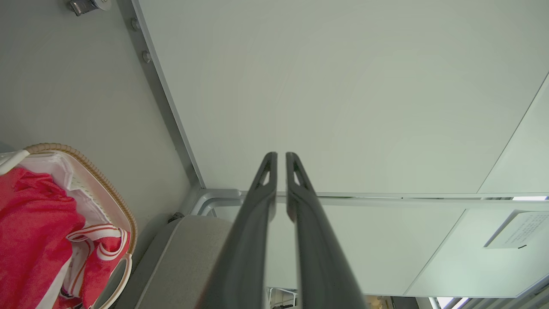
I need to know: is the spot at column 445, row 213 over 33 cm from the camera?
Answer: Yes.
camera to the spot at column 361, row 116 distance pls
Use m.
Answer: Around 0.685 m.
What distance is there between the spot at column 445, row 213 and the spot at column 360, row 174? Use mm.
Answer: Around 376 mm.
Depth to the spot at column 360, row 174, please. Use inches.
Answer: That's 32.0 in.
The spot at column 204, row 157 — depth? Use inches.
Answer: 32.7 in.
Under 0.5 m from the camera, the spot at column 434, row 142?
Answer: No.
